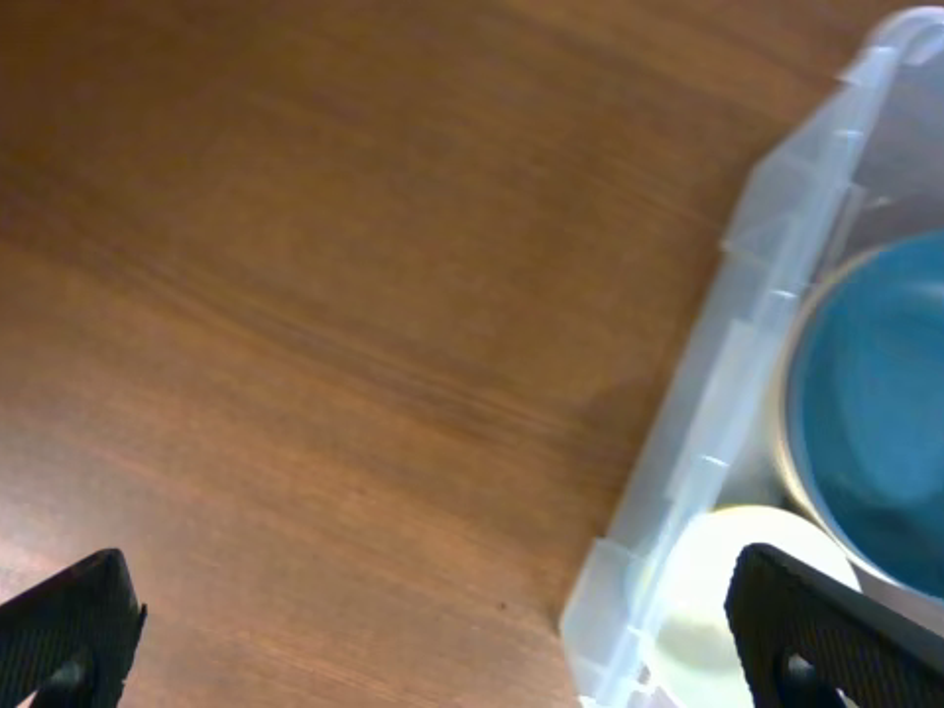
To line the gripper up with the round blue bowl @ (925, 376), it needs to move 0.299 m to the right.
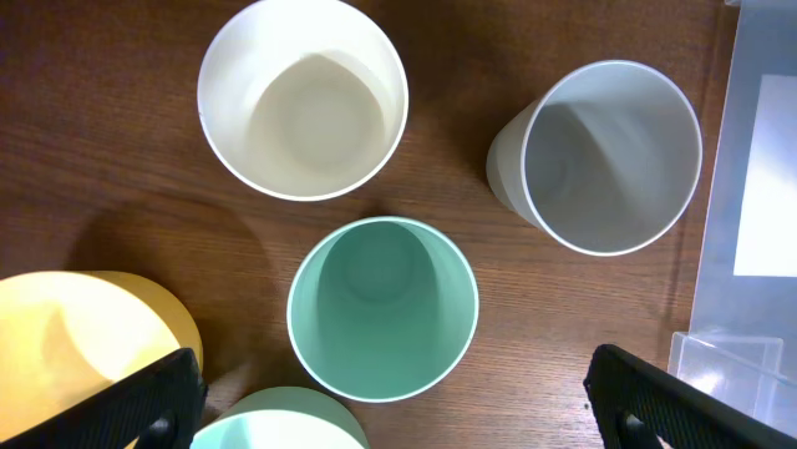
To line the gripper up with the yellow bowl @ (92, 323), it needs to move 0.181 m to the left.
